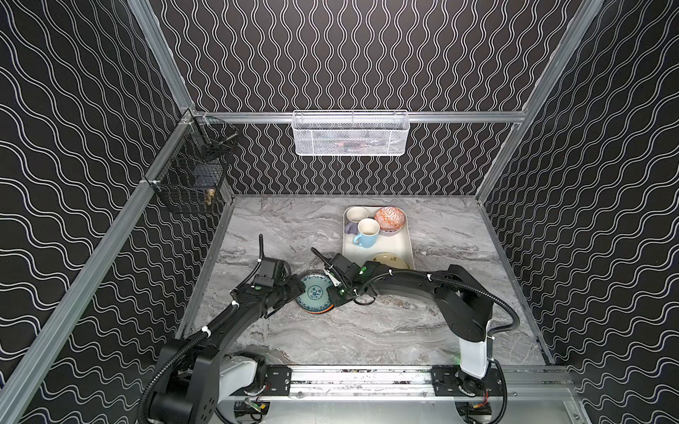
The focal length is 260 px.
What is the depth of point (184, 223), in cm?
91.7
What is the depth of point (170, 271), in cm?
86.2
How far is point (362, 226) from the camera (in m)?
1.001
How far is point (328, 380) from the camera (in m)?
0.770
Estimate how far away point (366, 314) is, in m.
0.886
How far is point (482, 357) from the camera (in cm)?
58.1
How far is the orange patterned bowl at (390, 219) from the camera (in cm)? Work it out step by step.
Edge pixels: (376, 219), (404, 219)
Real span ≈ 11.4 cm
Apparent span = 404 - 376 = 28 px
Distance = focal length * real span / apparent span = 260 * 11.4 / 28 = 105.9 cm
